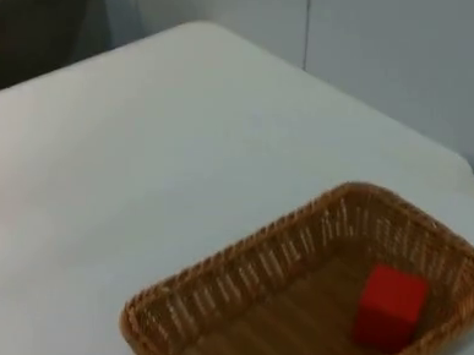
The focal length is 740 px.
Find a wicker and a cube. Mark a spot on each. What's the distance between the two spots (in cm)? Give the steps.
Wicker: at (260, 313), depth ~ 66.5 cm
Cube: at (391, 304), depth ~ 60.2 cm
Difference in the image plane ~ 10.7 cm
Depth difference = 66.5 - 60.2 = 6.3 cm
Total distance = sqrt(difference in the image plane**2 + depth difference**2) = sqrt(10.7**2 + 6.3**2) = 12.4 cm
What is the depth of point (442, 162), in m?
0.871
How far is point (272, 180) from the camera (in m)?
0.834
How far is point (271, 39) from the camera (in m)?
1.057
